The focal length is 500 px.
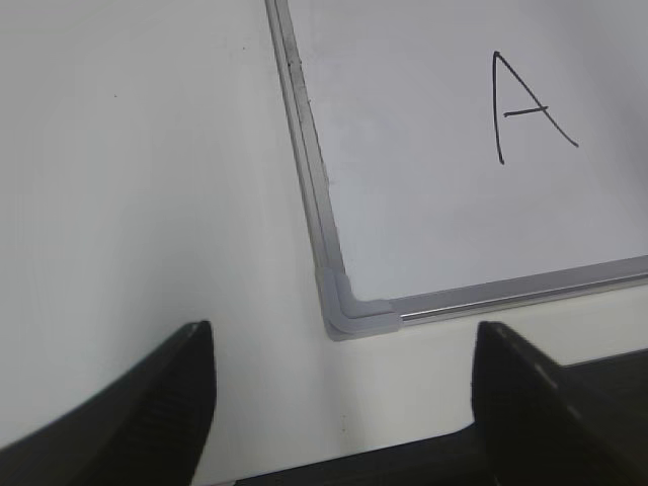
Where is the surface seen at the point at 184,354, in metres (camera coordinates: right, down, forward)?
(-0.028, 0.026, 0.100)

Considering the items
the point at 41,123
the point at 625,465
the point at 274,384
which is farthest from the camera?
the point at 41,123

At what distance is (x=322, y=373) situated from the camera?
0.312m

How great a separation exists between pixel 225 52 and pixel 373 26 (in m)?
0.130

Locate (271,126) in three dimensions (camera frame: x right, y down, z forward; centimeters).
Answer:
(-4.1, -8.0, 39.5)

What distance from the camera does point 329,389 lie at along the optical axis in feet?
1.010

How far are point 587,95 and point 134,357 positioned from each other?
391 millimetres

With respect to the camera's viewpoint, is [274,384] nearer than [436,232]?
Yes

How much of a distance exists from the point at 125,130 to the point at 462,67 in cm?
27.8

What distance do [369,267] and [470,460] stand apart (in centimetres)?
12.9

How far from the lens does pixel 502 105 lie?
399 mm

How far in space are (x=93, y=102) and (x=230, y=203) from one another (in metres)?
0.148

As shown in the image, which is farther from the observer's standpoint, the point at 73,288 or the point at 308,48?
the point at 308,48

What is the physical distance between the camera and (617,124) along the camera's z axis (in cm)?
39.1

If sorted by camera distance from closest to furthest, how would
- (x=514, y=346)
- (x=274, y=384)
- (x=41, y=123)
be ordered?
(x=514, y=346) < (x=274, y=384) < (x=41, y=123)

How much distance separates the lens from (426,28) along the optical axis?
1.430ft

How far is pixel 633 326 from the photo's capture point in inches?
12.86

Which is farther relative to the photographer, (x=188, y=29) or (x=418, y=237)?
(x=188, y=29)

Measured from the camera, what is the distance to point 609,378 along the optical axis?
311 mm

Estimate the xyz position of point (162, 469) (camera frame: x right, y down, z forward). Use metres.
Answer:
(-0.029, 0.043, 0.090)

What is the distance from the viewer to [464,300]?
328 mm

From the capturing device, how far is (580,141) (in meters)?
0.384

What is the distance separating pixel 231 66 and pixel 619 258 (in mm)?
330
